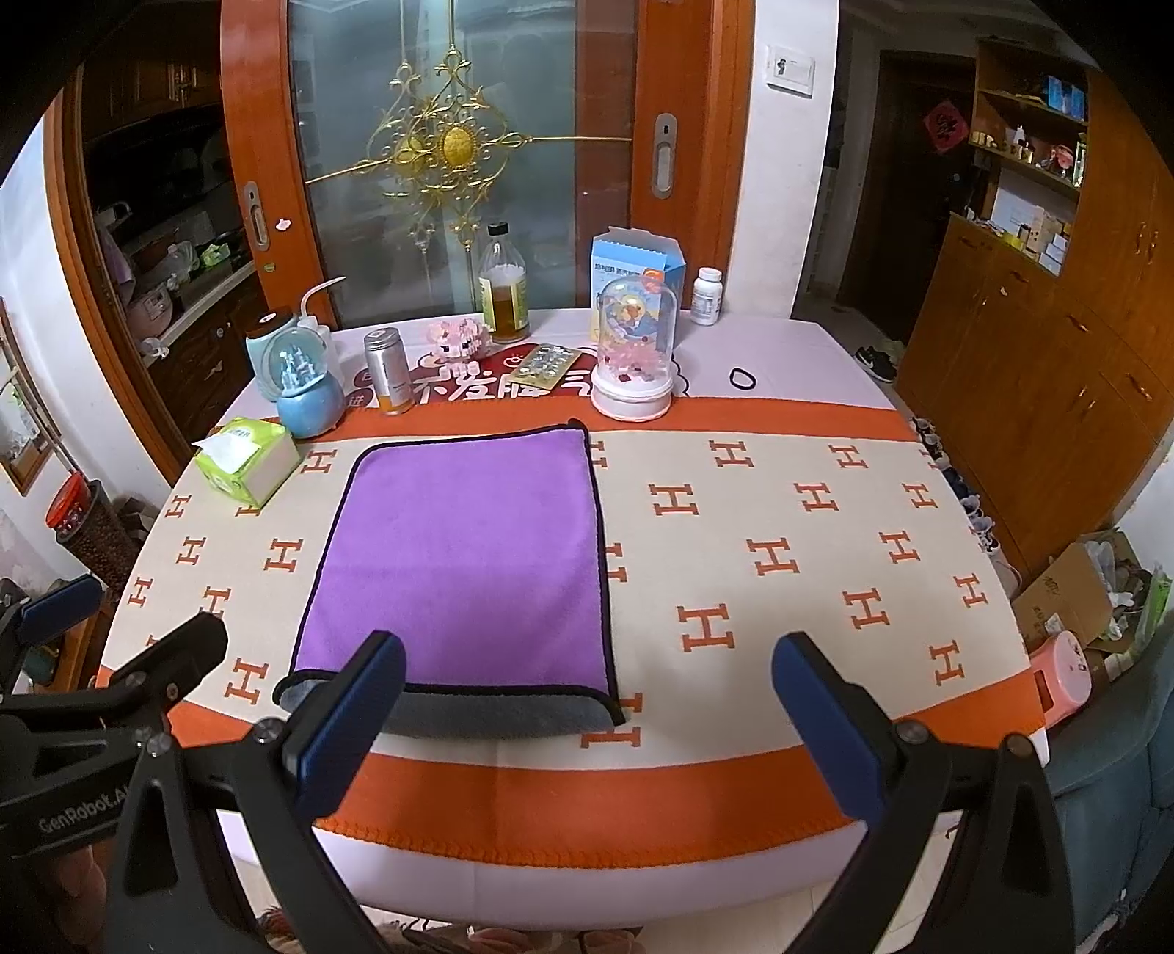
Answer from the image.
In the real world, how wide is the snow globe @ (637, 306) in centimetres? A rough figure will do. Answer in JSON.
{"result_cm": 9}

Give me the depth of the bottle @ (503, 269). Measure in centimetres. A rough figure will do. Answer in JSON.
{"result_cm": 61}

